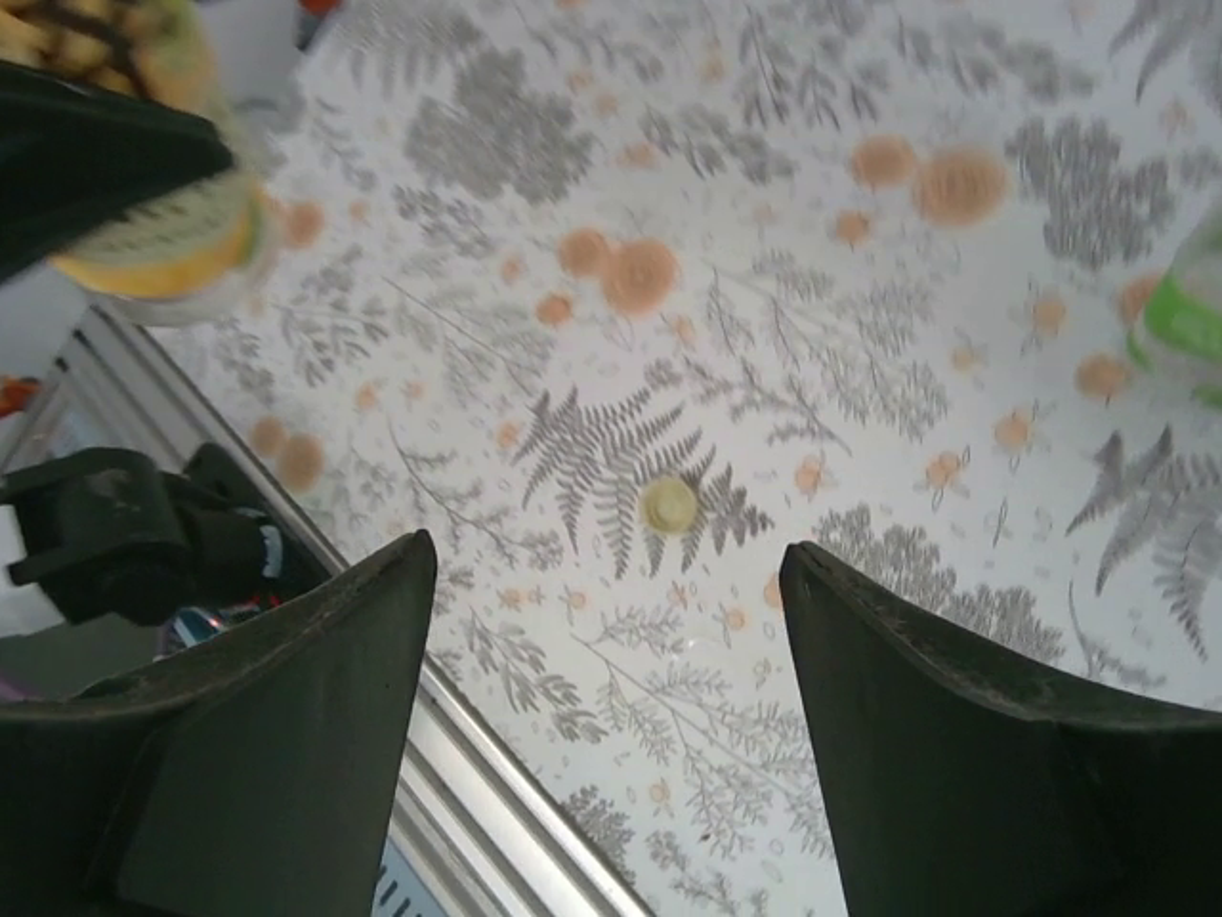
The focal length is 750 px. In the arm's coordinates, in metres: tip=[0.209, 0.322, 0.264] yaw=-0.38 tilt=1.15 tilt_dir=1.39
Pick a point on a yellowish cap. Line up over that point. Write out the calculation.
Yellowish cap: pixel (667, 505)
Going straight down, the gripper lands at: (815, 605)
Error right in the picture ≈ -0.075 m
Error up in the picture ≈ 0.053 m
Picture right, in the arm's axes = (cos(yaw), sin(yaw)) = (cos(-0.38), sin(-0.38)) = (0.929, -0.371)
Picture up, in the arm's axes = (-sin(yaw), cos(yaw)) = (0.371, 0.929)
Move = error right × picture right + error up × picture up = -0.075 × (0.929, -0.371) + 0.053 × (0.371, 0.929) = (-0.050, 0.077) m
New position = tip + move = (0.209, 0.322) + (-0.050, 0.077) = (0.159, 0.399) m
Length of the move = √((-0.050)² + 0.077²) = 0.092 m
Lined up already (within 0.02 m)? 0.092 ≥ 0.02, so no
